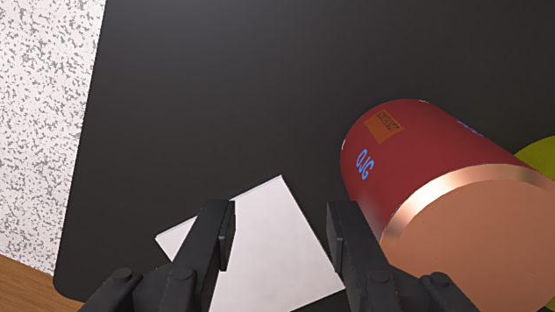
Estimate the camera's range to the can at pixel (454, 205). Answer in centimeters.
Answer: Roughly 13.7 cm.
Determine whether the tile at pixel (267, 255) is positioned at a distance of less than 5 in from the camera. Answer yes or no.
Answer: No.
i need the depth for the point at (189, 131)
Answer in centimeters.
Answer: Roughly 24.3 cm.
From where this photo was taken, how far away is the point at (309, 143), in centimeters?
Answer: Roughly 24.5 cm.
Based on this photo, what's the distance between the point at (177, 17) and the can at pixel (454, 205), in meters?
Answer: Roughly 0.171 m.
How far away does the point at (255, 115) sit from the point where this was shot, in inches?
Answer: Roughly 9.4 in.
